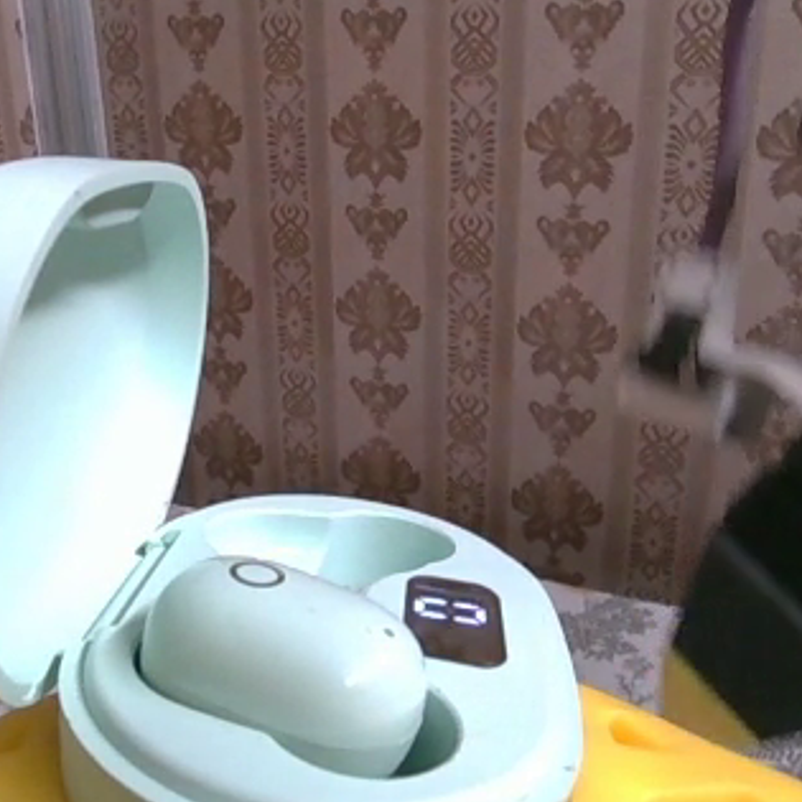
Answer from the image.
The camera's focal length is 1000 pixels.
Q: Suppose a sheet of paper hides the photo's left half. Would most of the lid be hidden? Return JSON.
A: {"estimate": "yes"}
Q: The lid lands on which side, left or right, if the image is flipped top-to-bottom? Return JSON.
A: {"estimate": "left"}
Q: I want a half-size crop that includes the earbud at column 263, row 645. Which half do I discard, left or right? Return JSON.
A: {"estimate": "right"}
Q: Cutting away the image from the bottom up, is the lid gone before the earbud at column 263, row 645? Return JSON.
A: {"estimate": "no"}
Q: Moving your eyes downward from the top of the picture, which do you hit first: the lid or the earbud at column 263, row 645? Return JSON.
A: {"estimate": "the lid"}
